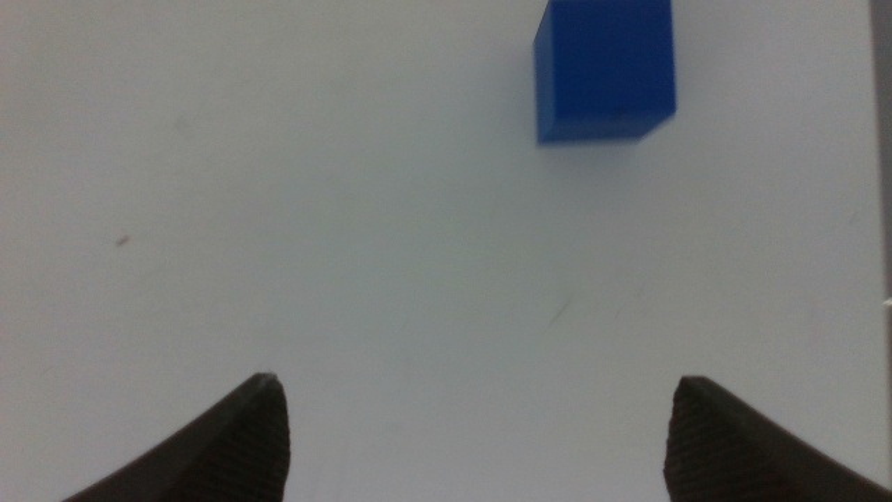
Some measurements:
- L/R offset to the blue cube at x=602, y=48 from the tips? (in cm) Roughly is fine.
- 6 centimetres to the right.
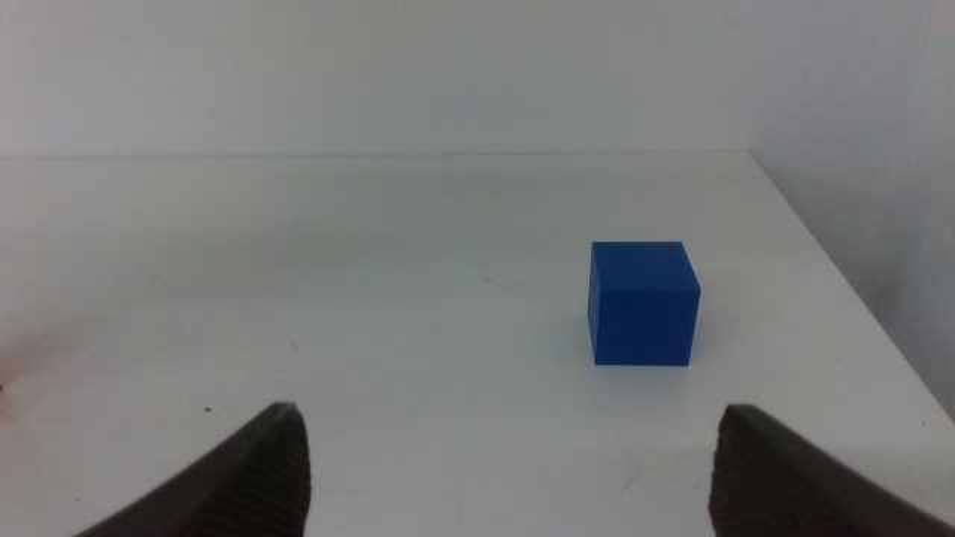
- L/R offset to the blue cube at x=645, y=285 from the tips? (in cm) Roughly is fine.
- 8 centimetres to the right.
